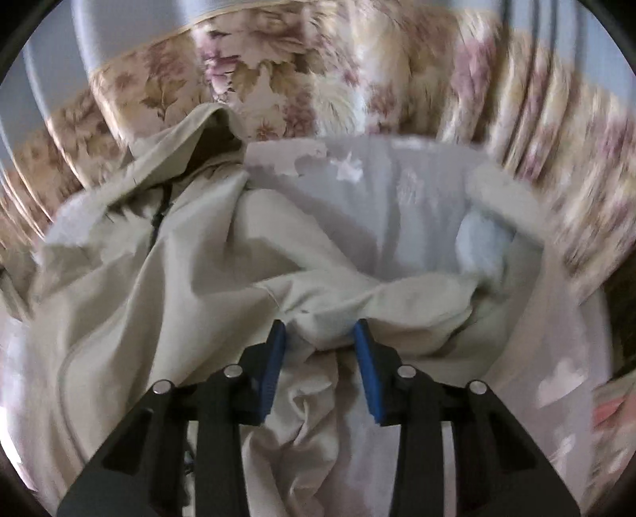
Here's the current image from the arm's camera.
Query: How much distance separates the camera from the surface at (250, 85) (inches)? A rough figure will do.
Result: 12
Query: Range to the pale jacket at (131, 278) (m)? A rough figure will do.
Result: 0.20
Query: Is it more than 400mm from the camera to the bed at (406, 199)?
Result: No
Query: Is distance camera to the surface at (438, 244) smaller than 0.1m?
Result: No
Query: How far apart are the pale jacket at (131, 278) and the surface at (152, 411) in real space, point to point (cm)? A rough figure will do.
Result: 21
